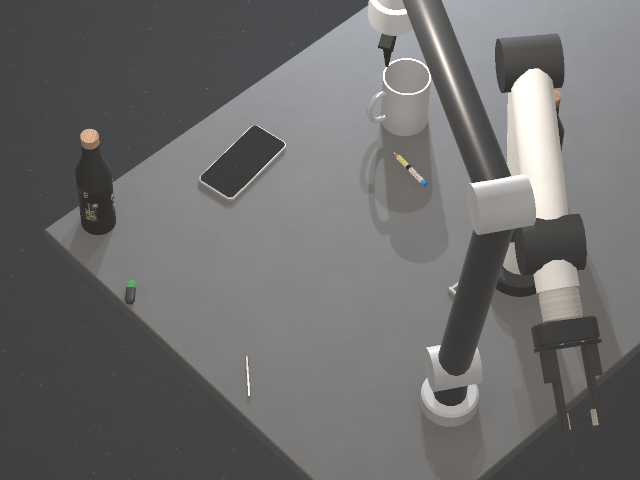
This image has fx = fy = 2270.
Query: Between the mug at (x=403, y=97) and the bottle at (x=94, y=187), how far is it? Give it in feet.
Result: 1.9 ft
Query: From the camera, how far is the bottle at (x=94, y=187)? Give it in feet.
Result: 12.3 ft
Query: Let me know the depth of point (x=397, y=2). Give it in feet.
Result: 11.4 ft
Query: How far off is the phone at (x=242, y=163) from whoever took this picture? Give it in feet.
Result: 13.0 ft
Query: Quick check: how far is the phone at (x=242, y=163) from point (x=533, y=42)? Give it in feet.
Result: 2.2 ft
